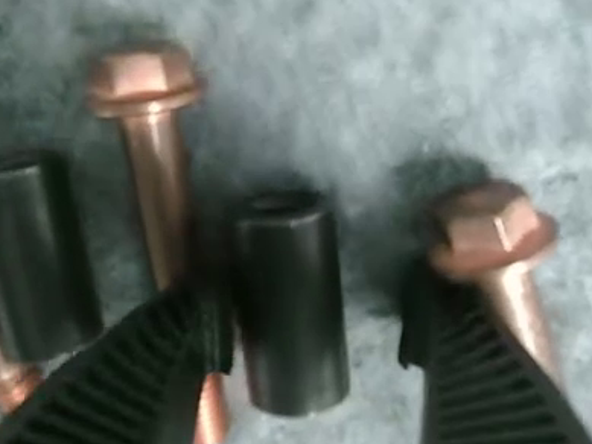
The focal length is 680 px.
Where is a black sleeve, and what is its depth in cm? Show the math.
Pixel: (289, 301)
Opposite edges: (276, 188), (294, 415)
Size in the image = sqrt((294 - 276)^2 + (415 - 188)^2) = 228 px
True size: about 3.5 cm
Depth = focal length * true size / size in the image = 680 * 3.5 / 228 = 10.4 cm
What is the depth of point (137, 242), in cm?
10.9
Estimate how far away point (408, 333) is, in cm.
10.6
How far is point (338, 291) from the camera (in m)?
0.105
